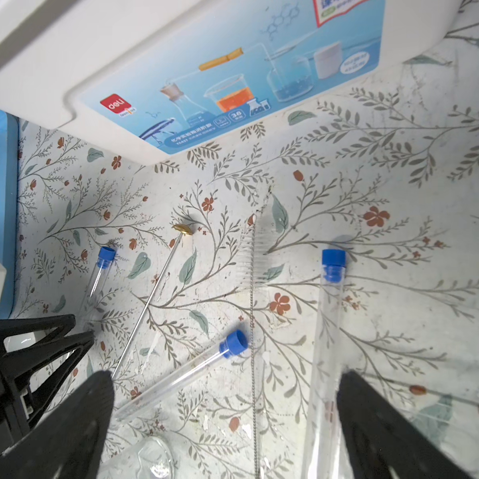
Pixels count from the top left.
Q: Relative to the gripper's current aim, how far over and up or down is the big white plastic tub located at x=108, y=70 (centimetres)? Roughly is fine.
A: 7 centimeters left, then 10 centimeters up
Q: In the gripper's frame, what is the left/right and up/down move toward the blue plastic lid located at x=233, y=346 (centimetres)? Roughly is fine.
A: 1 centimeter right, then 8 centimeters down
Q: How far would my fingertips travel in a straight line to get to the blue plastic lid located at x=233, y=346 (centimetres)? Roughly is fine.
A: about 11 centimeters
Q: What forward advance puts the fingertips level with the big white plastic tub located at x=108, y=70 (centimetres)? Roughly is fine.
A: about 12 centimeters
